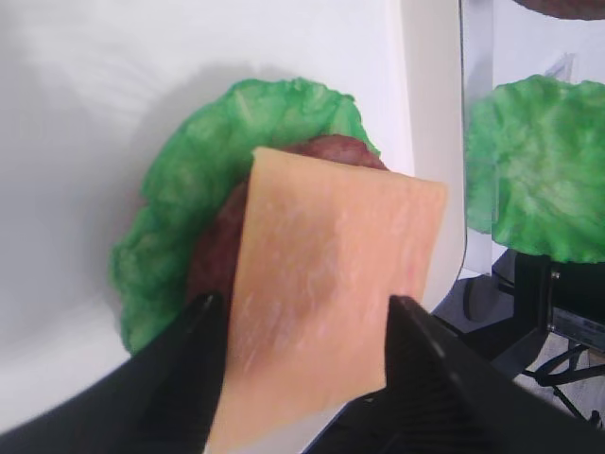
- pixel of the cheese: (332, 284)
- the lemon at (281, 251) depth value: no lemon visible
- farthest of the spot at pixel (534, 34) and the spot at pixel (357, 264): the spot at pixel (534, 34)
